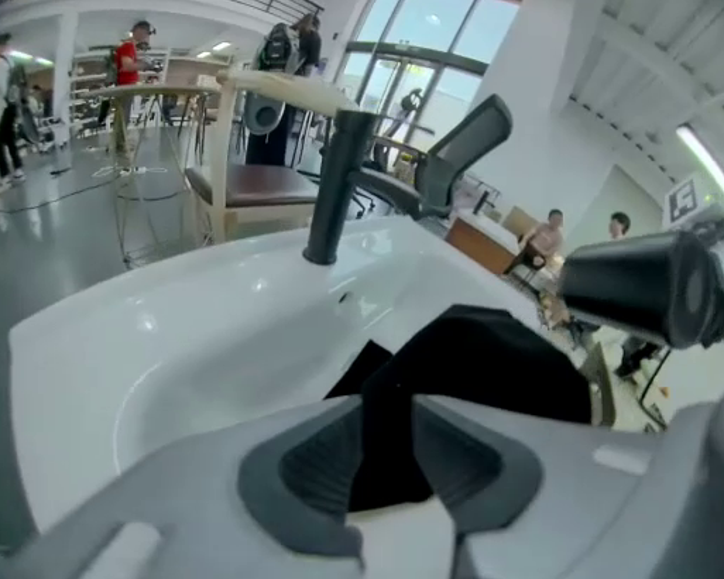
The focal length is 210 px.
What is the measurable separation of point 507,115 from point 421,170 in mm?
462

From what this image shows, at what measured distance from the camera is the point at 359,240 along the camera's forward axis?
362 mm

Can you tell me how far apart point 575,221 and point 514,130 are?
1.704 metres

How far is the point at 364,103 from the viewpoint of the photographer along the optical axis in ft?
12.343

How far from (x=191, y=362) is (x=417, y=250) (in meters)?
0.406

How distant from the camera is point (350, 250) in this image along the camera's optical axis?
33.0 cm

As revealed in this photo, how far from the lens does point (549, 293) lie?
274.2 centimetres

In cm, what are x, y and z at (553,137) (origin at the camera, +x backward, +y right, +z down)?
(-207.3, 281.2, -233.7)

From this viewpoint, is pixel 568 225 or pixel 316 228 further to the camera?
pixel 568 225

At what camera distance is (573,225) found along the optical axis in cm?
236.6

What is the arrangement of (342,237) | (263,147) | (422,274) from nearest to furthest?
(342,237) → (422,274) → (263,147)

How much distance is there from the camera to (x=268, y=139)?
1.513 metres

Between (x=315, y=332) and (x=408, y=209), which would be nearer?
(x=408, y=209)

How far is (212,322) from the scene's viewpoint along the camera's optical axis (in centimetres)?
16.9

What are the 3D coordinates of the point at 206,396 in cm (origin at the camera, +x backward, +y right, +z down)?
(-15.6, -13.8, 9.2)

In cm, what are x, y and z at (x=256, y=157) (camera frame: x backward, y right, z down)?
(-157.6, -91.1, -111.5)

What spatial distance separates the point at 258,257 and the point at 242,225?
325 millimetres

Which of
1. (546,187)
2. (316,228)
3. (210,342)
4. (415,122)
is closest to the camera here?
(210,342)

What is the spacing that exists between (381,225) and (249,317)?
0.342m

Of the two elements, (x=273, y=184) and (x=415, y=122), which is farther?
(x=415, y=122)

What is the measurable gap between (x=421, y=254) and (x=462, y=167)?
0.890m

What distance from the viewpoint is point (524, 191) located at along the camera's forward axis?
8.609ft

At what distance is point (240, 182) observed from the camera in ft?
1.732
